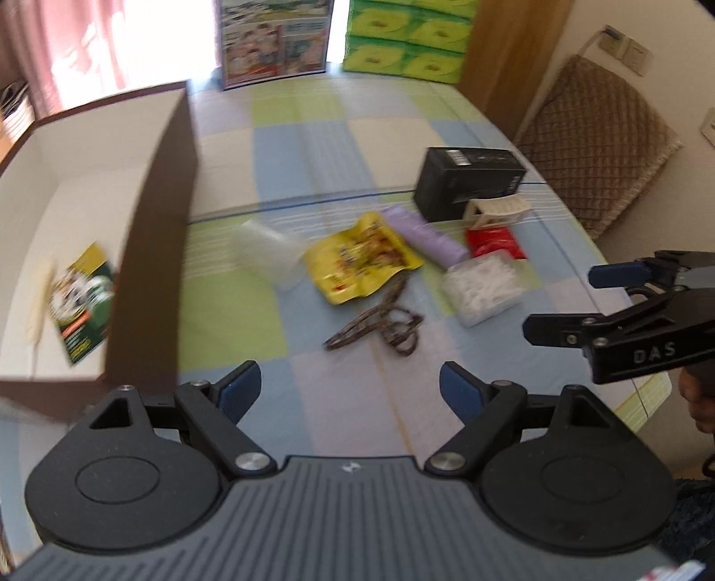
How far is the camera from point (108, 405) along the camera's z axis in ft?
0.237

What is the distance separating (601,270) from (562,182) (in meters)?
0.760

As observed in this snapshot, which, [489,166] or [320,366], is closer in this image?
[320,366]

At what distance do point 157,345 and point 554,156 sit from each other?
3.378 ft

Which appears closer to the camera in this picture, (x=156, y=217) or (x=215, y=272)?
(x=156, y=217)

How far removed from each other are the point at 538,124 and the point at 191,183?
37.69 inches

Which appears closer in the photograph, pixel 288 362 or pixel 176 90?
pixel 288 362

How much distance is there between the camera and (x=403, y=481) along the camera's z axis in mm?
54

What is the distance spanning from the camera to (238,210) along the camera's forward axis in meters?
0.348

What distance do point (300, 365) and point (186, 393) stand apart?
180 millimetres

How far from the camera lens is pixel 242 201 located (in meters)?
0.355

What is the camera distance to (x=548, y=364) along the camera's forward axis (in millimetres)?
288

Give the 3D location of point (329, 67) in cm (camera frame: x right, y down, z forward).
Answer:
(-4.6, -45.3, 58.8)

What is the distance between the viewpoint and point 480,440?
0.066 m

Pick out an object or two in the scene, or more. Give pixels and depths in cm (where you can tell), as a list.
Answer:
- green packet [83, 300]: 25.4 cm
- clear cup [268, 253]
- brown box [148, 250]: 19.8 cm
- woven chair [595, 143]: 65.7 cm
- pale stick [40, 295]

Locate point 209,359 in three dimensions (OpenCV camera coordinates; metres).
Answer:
(-0.116, 0.061, 0.253)

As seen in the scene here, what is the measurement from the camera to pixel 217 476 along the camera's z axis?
0.053 metres

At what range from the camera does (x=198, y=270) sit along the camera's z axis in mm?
300
